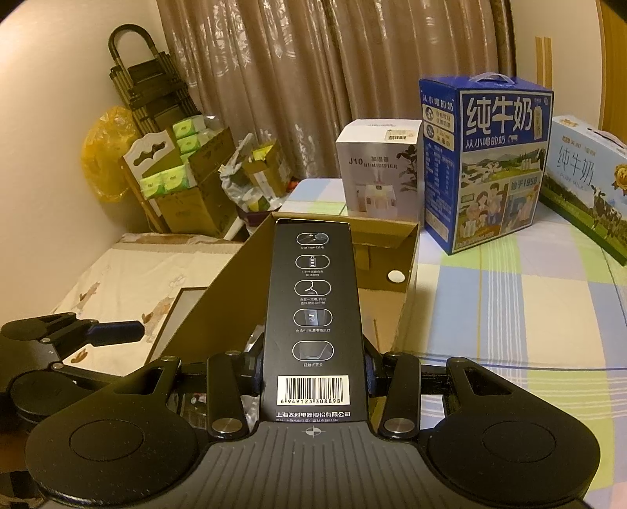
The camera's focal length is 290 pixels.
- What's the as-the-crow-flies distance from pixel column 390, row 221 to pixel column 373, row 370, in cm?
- 27.7 cm
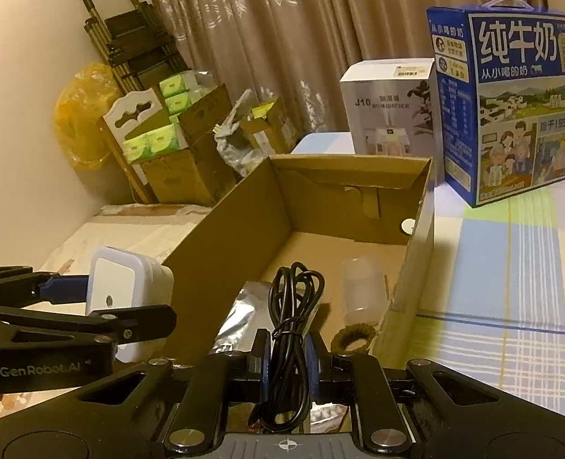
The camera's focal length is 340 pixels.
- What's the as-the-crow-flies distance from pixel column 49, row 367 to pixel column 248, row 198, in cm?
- 33.6 cm
